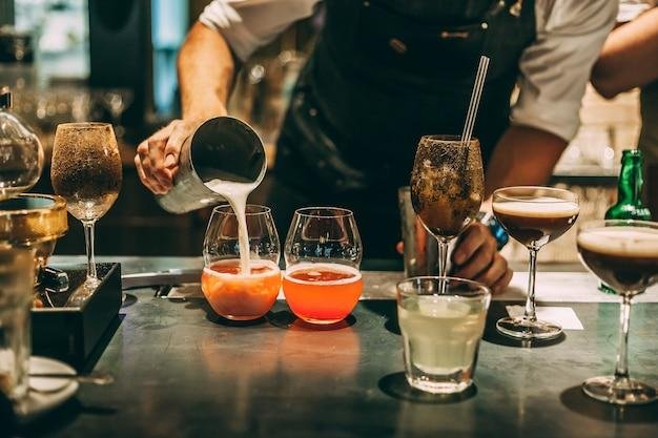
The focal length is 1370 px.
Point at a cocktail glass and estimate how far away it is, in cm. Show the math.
Position in the image: (86, 176)
Opposite edges: (82, 124), (93, 284)
Apparent span = √((93 - 82)² + (284 - 124)²) = 160 px
Actual span ≈ 16.7 cm
Depth = focal length × actual span / apparent span = 1370 × 16.7 / 160 = 143.0 cm
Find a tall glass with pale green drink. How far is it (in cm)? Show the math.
Position in the image: (441, 331)
Opposite edges: (438, 393), (443, 277)
Apparent span = √((443 - 438)² + (393 - 277)²) = 116 px
Actual span ≈ 10.3 cm
Depth = focal length × actual span / apparent span = 1370 × 10.3 / 116 = 121.6 cm
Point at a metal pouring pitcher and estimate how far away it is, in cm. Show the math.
Position in the image: (214, 163)
Opposite edges: (162, 207), (253, 130)
Apparent span = √((253 - 162)² + (207 - 130)²) = 119 px
Actual span ≈ 12.4 cm
Depth = focal length × actual span / apparent span = 1370 × 12.4 / 119 = 142.8 cm
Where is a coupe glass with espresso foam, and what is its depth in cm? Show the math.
Position in the image: (628, 279)
Opposite edges: (621, 221), (621, 403)
Apparent span = 403 - 221 = 182 px
Actual span ≈ 16.3 cm
Depth = focal length × actual span / apparent span = 1370 × 16.3 / 182 = 122.7 cm
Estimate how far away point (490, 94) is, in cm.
192.2
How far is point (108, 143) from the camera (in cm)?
144.2
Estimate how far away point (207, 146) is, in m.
1.409
